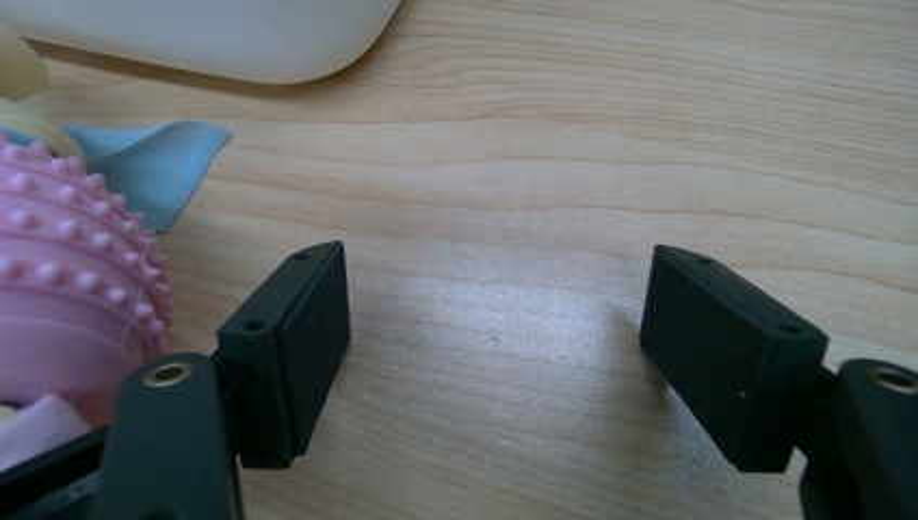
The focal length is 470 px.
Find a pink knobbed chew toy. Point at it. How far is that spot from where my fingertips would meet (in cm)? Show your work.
Where the fingertips would meet: at (495, 287), depth: about 11.2 cm
Pink knobbed chew toy: at (85, 289), depth: about 6.7 cm
Forward = object depth - fingertip depth = 6.7 - 11.2 = -4.5 cm
Right of the fingertips: about -6.3 cm
Down from the fingertips: about -0.2 cm
Straight-line distance = sqrt(forward^2 + right^2 + down^2) = sqrt((-4.5)^2 + (-6.3)^2 + (-0.2)^2) = 7.7 cm
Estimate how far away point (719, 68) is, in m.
0.148
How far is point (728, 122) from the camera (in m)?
0.137
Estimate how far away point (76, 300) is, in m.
0.067
